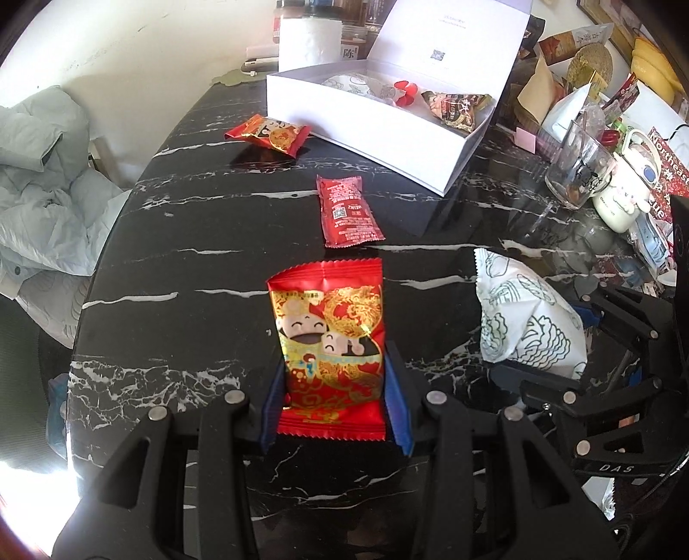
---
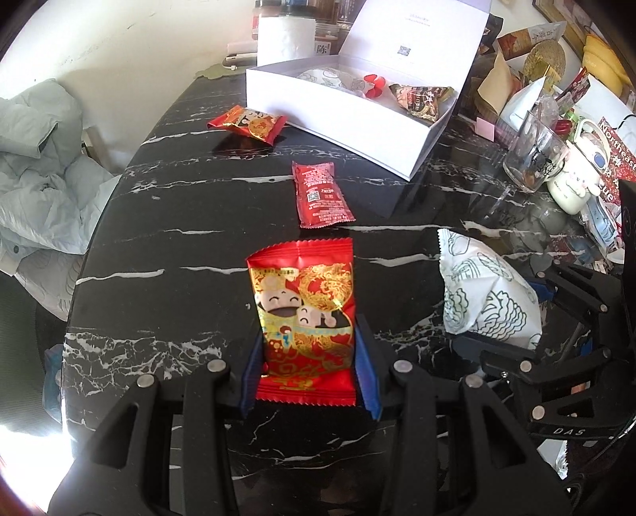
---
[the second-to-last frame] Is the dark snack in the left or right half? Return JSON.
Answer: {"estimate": "right"}
